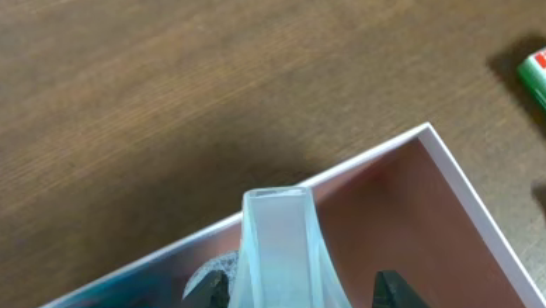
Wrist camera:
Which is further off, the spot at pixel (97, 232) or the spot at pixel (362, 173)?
the spot at pixel (97, 232)
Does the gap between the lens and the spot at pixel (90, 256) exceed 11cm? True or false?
true
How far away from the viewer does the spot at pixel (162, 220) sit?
about 26.1cm
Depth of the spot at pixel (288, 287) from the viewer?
about 8.3cm
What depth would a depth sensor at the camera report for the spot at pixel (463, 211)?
about 18.8cm
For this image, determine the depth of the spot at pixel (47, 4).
about 30.4cm
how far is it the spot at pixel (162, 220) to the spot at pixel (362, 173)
about 11.6cm
